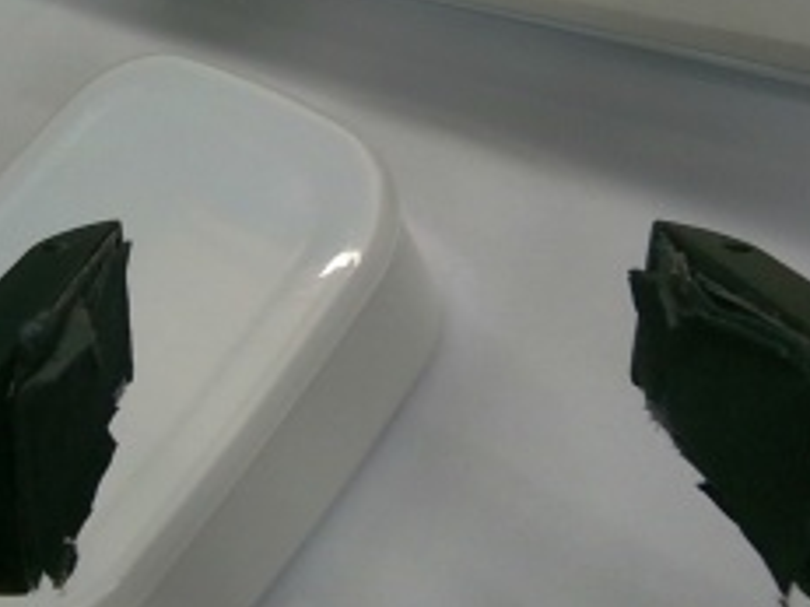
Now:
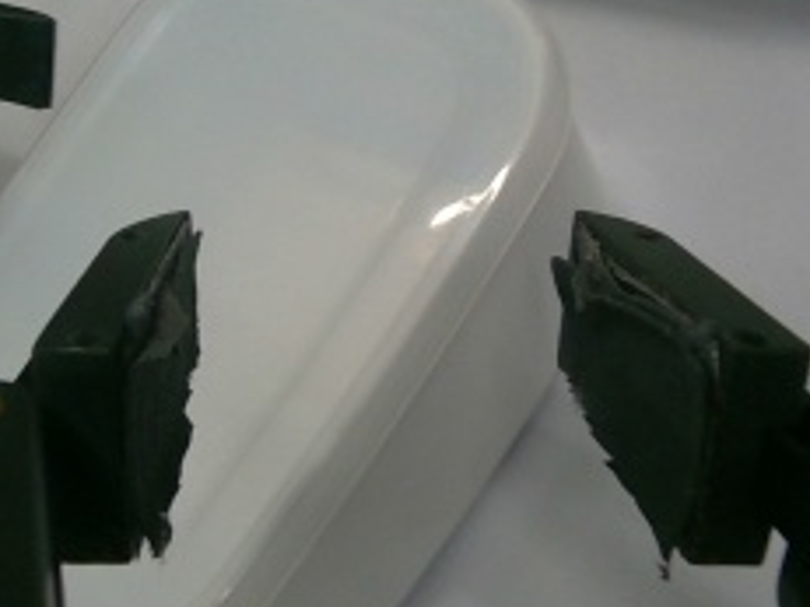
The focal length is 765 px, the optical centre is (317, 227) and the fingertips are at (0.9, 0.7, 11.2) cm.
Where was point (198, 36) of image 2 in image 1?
[120, 133]
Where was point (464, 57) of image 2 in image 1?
[325, 175]
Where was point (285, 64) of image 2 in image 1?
[190, 166]
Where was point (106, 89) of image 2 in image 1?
[42, 163]
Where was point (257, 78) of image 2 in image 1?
[167, 174]
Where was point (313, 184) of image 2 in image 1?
[213, 256]
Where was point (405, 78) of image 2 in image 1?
[282, 185]
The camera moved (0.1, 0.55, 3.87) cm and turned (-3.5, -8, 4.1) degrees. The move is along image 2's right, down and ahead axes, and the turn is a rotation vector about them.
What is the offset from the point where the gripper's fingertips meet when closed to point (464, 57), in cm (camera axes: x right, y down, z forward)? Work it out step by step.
Same point in image 1: (325, 175)
Lens distortion: small
With the camera's turn undone = (325, 175) rotated by (3.5, 8, -4.1) degrees = (427, 123)
Shift in y = 123 - 57 = 66 px
Pixels from centre = 123 - 227 = -104 px
Depth = (focal length * move down - pixels from centre * move ahead) / shift = (765 * 0.55 - (-104) * 3.87) / 66 = (420.75 - (-402.48)) / 66 = 823.23 / 66 = 12.5 cm
Right of the camera = (x - centre x) * depth / focal length = (464 - 317) * 12.5 / 765 = 2.4 cm
Down from the camera = (y - centre y) * depth / focal length = (57 - 227) * 12.5 / 765 = -2.8 cm
Offset = (right, down, depth) - fingertips = (2.4, -2.8, 12.5) - (0.9, 0.7, 11.2) = (1.5, -3.5, 1.3) cm
Between the fingers? no
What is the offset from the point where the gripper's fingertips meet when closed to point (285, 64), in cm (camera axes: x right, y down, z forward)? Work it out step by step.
Same point in image 1: (190, 166)
Lens distortion: small
With the camera's turn undone = (190, 166) rotated by (3.5, 8, -4.1) degrees = (292, 125)
Shift in y = 125 - 64 = 61 px
Pixels from centre = 125 - 227 = -102 px
Depth = (focal length * move down - pixels from centre * move ahead) / shift = (765 * 0.55 - (-102) * 3.87) / 61 = (420.75 - (-394.74)) / 61 = 815.49 / 61 = 13.4 cm
Right of the camera = (x - centre x) * depth / focal length = (285 - 317) * 13.4 / 765 = -0.6 cm
Down from the camera = (y - centre y) * depth / focal length = (64 - 227) * 13.4 / 765 = -2.9 cm
Offset = (right, down, depth) - fingertips = (-0.6, -2.9, 13.4) - (0.9, 0.7, 11.2) = (-1.5, -3.6, 2.2) cm
Between the fingers? no
